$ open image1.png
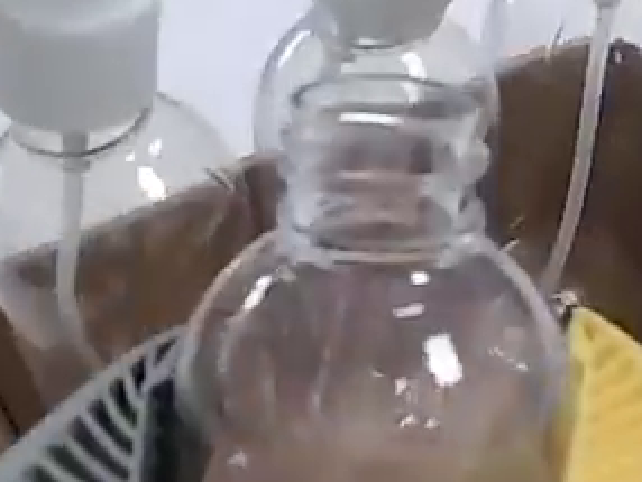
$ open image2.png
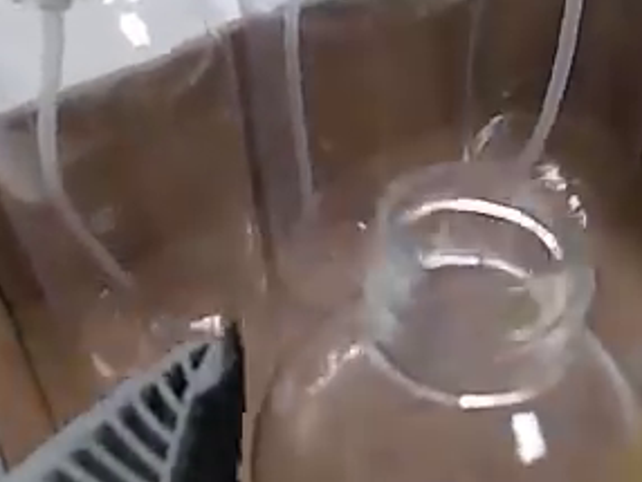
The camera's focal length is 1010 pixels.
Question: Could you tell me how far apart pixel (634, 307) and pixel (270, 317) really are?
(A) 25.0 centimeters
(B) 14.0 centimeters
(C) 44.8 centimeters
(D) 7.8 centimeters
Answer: D

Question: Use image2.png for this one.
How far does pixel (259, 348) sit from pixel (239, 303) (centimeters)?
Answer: 1.0 centimeters

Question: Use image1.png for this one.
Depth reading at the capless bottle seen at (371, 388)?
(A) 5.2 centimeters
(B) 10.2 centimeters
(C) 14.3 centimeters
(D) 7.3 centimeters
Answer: B

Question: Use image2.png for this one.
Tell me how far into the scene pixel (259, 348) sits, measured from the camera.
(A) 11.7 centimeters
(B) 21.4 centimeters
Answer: B

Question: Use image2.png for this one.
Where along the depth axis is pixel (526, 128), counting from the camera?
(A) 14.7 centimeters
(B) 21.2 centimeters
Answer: B

